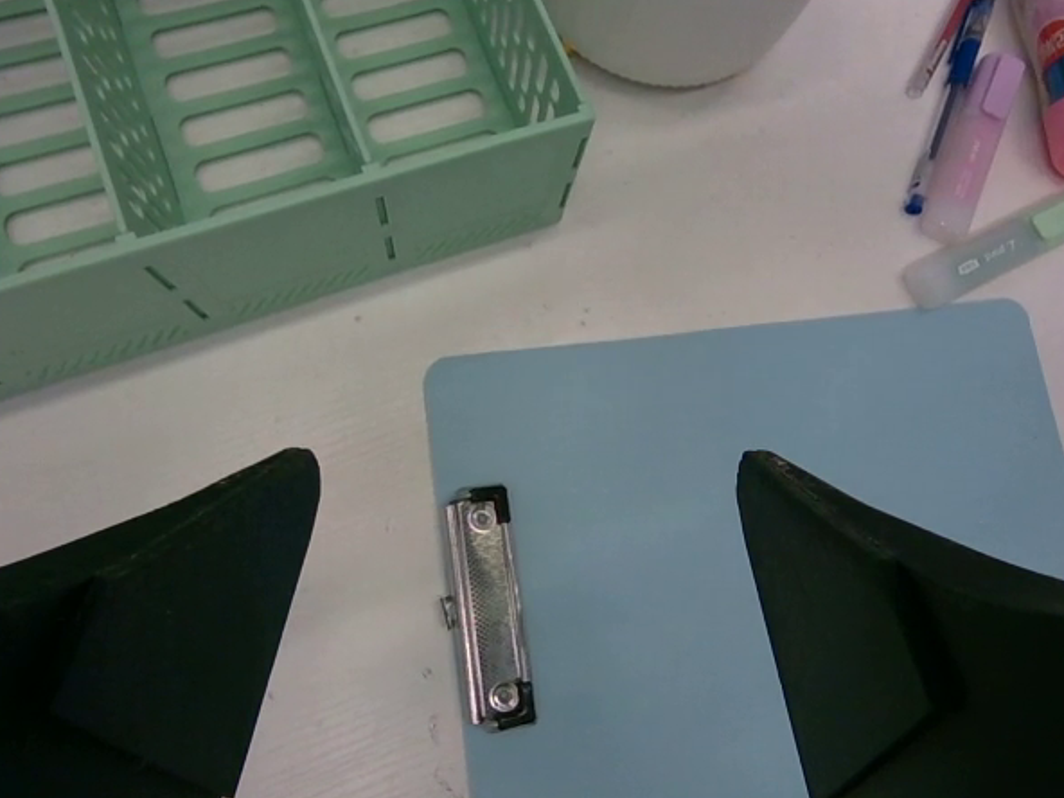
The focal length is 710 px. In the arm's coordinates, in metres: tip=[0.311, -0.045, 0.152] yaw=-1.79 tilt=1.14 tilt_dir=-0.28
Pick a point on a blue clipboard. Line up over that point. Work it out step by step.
Blue clipboard: pixel (613, 443)
Going straight down, the gripper lands at: (491, 515)
Gap right in the image ≈ 0.055 m
Gap up in the image ≈ 0.033 m
Image right, in the arm's axes = (cos(yaw), sin(yaw)) = (cos(-1.79), sin(-1.79)) = (-0.217, -0.976)
Image up, in the arm's axes = (-sin(yaw), cos(yaw)) = (0.976, -0.217)
Move = gap right * image right + gap up * image up = 0.055 * (-0.217, -0.976) + 0.033 * (0.976, -0.217) = (0.020, -0.061) m
New position = tip + move = (0.311, -0.045) + (0.020, -0.061) = (0.331, -0.106) m
Distance to move = sqrt(0.020^2 + (-0.061)^2) = 0.064 m
Lined up before moving (within 0.02 m)? 0.064 >= 0.02, so no
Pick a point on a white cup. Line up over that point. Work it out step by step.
White cup: pixel (662, 15)
Going straight down, the gripper lands at: (491, 515)
Gap right in the image ≈ 0.064 m
Gap up in the image ≈ 0.201 m
Image right, in the arm's axes = (cos(yaw), sin(yaw)) = (cos(-1.79), sin(-1.79)) = (-0.217, -0.976)
Image up, in the arm's axes = (-sin(yaw), cos(yaw)) = (0.976, -0.217)
Move = gap right * image right + gap up * image up = 0.064 * (-0.217, -0.976) + 0.201 * (0.976, -0.217) = (0.182, -0.106) m
New position = tip + move = (0.311, -0.045) + (0.182, -0.106) = (0.493, -0.151) m
Distance to move = sqrt(0.182^2 + (-0.106)^2) = 0.211 m
Lined up before moving (within 0.02 m)? 0.211 >= 0.02, so no
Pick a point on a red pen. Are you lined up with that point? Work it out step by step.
Red pen: pixel (917, 83)
Going straight down, the gripper lands at: (491, 515)
Gap right in the image ≈ 0.226 m
Gap up in the image ≈ 0.232 m
Image right, in the arm's axes = (cos(yaw), sin(yaw)) = (cos(-1.79), sin(-1.79)) = (-0.217, -0.976)
Image up, in the arm's axes = (-sin(yaw), cos(yaw)) = (0.976, -0.217)
Move = gap right * image right + gap up * image up = 0.226 * (-0.217, -0.976) + 0.232 * (0.976, -0.217) = (0.177, -0.271) m
New position = tip + move = (0.311, -0.045) + (0.177, -0.271) = (0.488, -0.316) m
Distance to move = sqrt(0.177^2 + (-0.271)^2) = 0.324 m
Lined up (within 0.02 m)? 0.324 >= 0.02, so no
